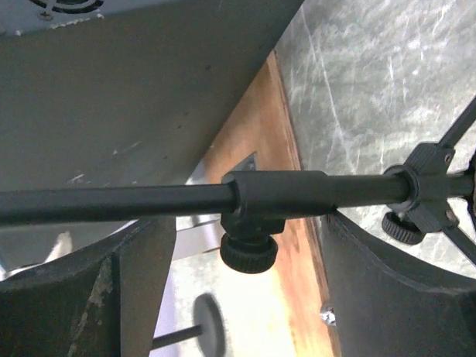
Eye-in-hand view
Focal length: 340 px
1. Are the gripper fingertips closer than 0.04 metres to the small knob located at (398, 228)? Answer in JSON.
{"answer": false}
